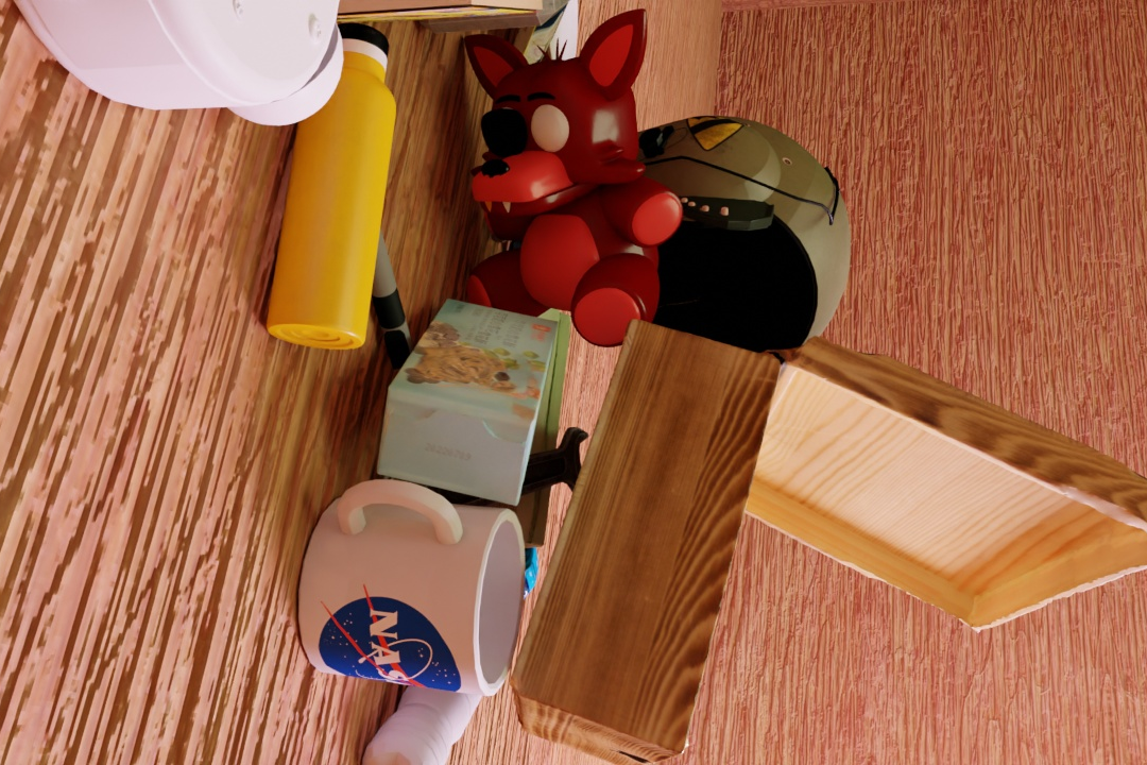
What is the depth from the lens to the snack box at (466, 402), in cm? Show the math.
Edge pixels: (483, 306), (442, 490)
Actual size parallel to the image plane ≈ 10.7 cm
Apparent size = √((483 − 442)² + (490 − 306)²) = 189 px
Focal length ≈ 970 px
Distance = focal length × actual size / apparent size = 970 × 10.7 / 189 = 54.9 cm
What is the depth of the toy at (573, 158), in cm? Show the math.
Edge pixels: (613, 16), (615, 346)
Actual size parallel to the image plane ≈ 21.6 cm
Apparent size = √((615 − 613)² + (346 − 16)²) = 330 px
Distance = focal length × actual size / apparent size = 970 × 21.6 / 330 = 63.5 cm
